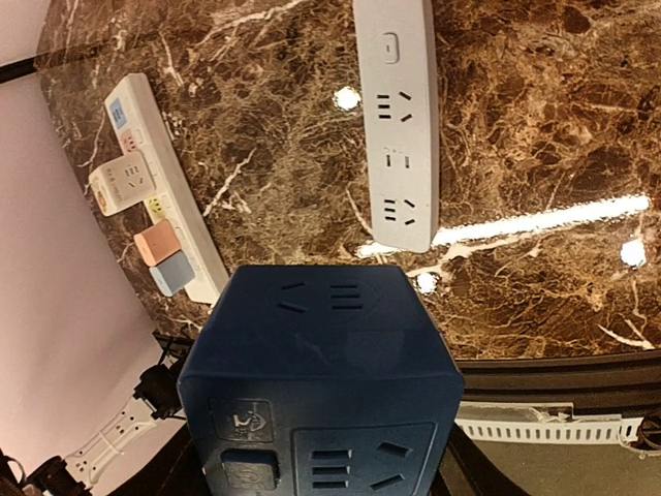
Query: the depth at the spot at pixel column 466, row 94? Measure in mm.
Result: 195
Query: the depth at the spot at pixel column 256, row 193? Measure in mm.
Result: 340
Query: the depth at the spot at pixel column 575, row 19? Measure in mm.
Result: 134
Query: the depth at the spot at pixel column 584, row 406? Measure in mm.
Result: 241
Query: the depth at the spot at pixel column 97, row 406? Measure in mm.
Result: 633
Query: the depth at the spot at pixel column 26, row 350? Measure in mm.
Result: 539
